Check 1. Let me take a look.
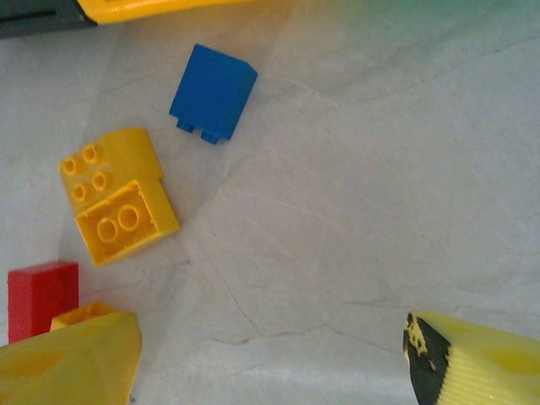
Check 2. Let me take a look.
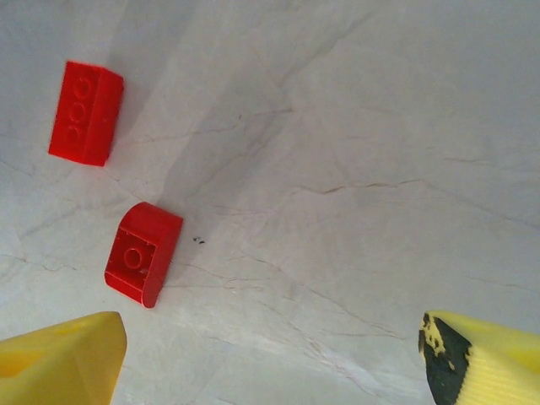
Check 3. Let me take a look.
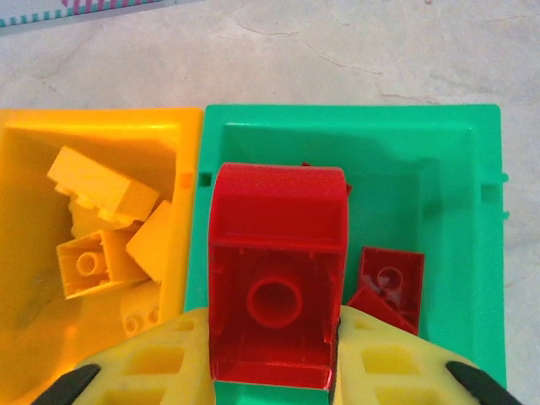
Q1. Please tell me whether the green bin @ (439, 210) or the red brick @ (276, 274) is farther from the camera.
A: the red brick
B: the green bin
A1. B

